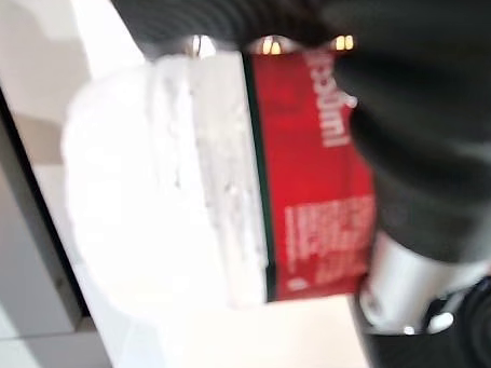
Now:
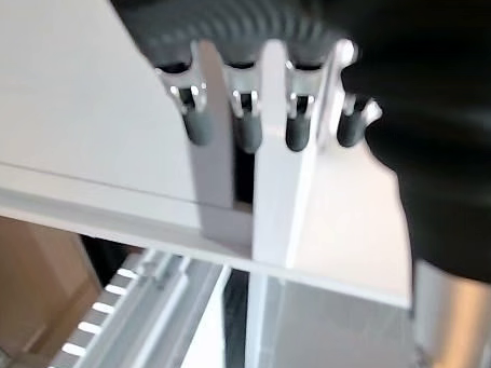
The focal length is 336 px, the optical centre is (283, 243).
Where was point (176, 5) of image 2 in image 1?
on the gripper
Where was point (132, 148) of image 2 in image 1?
out of view
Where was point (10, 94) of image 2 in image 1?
out of view
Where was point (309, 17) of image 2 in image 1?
on the gripper
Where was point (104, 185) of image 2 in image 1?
out of view
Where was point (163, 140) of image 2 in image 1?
out of view
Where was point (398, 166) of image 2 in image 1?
on the gripper
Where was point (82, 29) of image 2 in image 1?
out of view
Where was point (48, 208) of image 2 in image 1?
out of view
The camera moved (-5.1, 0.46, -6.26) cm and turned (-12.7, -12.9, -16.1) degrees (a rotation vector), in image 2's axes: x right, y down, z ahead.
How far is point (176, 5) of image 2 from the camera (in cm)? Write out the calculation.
Same point in image 1: it moves with the camera, so can't triangulate
Depth ≈ 6.6 cm
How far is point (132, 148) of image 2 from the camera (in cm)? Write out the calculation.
Same point in image 1: out of view, so can't triangulate
Depth ≈ 35.7 cm
